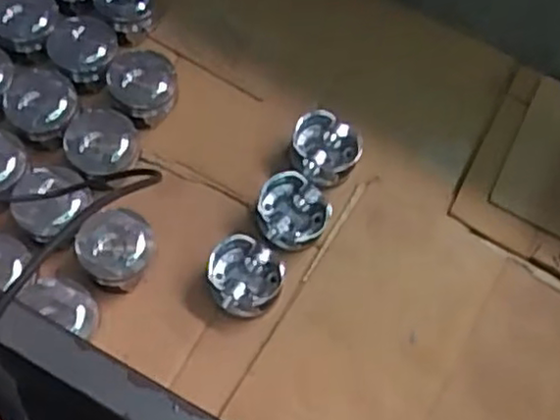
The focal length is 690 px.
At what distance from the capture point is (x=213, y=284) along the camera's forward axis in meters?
0.76

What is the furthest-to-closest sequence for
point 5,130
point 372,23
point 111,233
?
point 372,23 > point 5,130 > point 111,233

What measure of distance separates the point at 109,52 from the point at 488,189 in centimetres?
51.1

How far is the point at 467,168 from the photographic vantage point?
2.866 feet

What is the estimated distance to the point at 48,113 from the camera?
0.82 metres

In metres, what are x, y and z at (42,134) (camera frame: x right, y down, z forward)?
(-0.285, -0.090, 0.832)

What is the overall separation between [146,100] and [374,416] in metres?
0.46

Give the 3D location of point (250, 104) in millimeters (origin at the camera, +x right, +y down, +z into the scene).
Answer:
(-39, -140, 917)

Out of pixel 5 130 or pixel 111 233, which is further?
pixel 5 130

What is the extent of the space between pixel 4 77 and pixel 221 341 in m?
0.42

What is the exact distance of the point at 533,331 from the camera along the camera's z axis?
2.616ft

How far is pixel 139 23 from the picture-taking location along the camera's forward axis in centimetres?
89.7

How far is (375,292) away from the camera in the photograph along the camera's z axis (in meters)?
0.80

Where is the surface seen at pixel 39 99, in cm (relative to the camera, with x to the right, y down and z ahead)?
(-28.4, -13.0, 82.0)

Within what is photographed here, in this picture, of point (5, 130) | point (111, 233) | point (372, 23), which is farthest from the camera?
point (372, 23)

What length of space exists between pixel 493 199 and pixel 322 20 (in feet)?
1.23

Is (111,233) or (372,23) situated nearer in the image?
(111,233)

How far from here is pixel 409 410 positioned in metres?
0.78

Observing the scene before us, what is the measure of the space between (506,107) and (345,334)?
37.8 centimetres

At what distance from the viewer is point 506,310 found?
80.3 centimetres

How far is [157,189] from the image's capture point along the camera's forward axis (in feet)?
2.77

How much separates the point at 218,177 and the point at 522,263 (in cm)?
38.9

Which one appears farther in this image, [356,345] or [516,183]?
[516,183]
